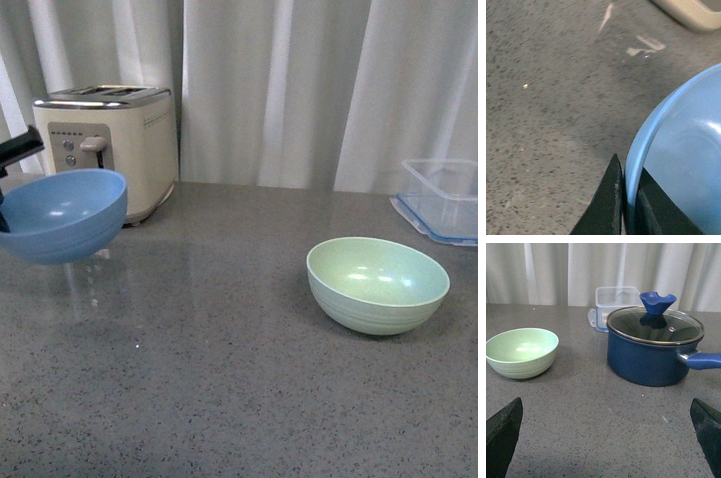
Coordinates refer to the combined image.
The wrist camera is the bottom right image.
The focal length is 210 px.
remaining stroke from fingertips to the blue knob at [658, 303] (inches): 10
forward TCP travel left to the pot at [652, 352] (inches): 8
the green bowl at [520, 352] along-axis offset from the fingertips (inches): 12
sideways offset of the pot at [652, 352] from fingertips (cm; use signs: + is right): 9
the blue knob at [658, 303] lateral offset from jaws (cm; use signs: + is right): 11
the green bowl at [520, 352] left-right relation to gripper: left
